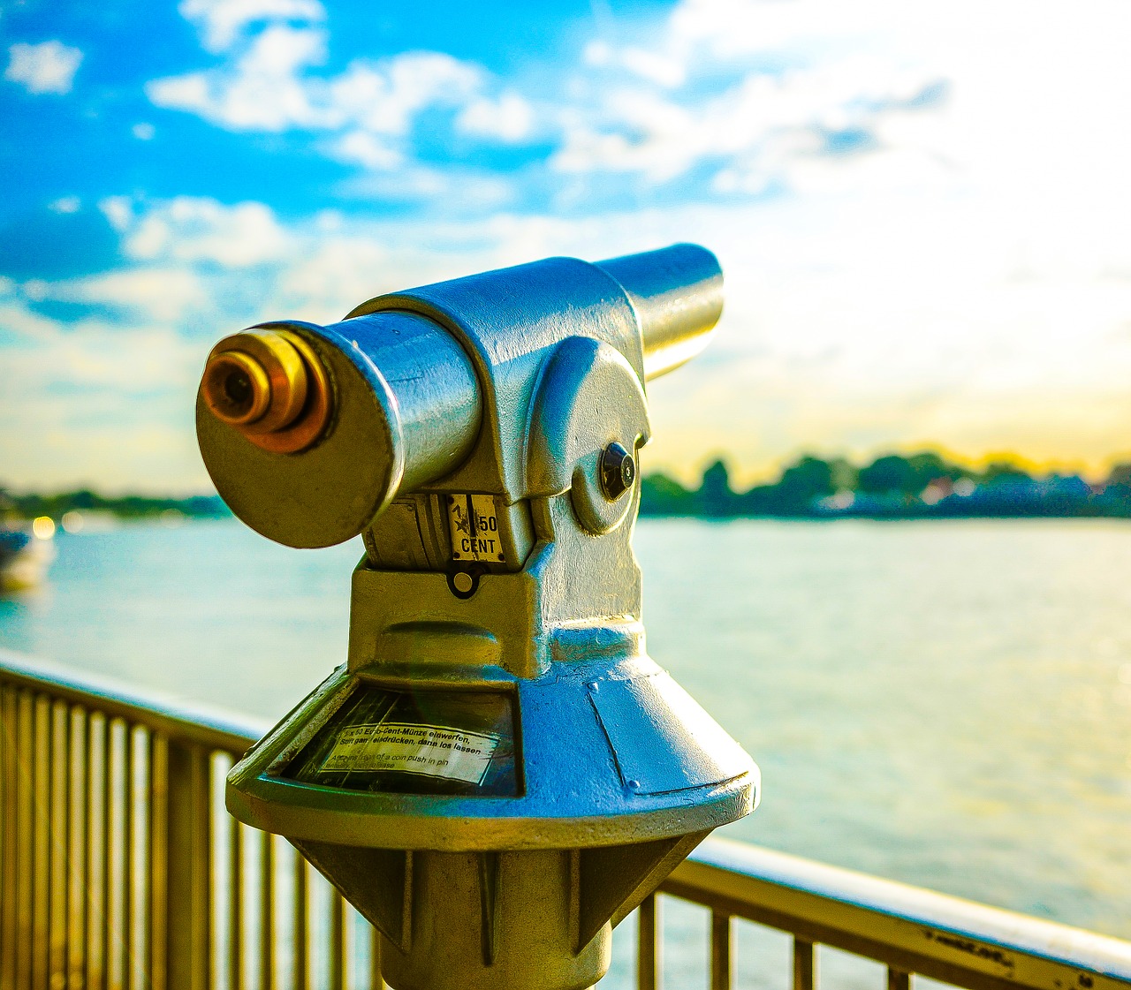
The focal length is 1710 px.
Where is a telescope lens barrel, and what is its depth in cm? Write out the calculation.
Location: (419, 384)
Opposite edges: (206, 465), (717, 271)
Span in the image = √((717 − 206)² + (465 − 271)²) = 547 px
True span ≈ 35.9 cm
Depth = focal length × true span / span in the image = 1710 × 35.9 / 547 = 112.2 cm
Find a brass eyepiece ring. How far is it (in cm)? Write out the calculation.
Location: (269, 389)
Opposite edges: (213, 348), (322, 429)
Span in the image = √((322 − 213)² + (429 − 348)²) = 136 px
True span ≈ 8.5 cm
Depth = focal length × true span / span in the image = 1710 × 8.5 / 136 = 106.9 cm
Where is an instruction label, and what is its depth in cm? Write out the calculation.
Location: (412, 751)
Opposite edges: (332, 750), (493, 754)
Span in the image = √((493 − 332)² + (754 − 750)²) = 161 px
True span ≈ 11.0 cm
Depth = focal length × true span / span in the image = 1710 × 11.0 / 161 = 116.8 cm
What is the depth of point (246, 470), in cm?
113.5
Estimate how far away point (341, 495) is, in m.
1.093
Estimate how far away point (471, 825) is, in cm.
111.6
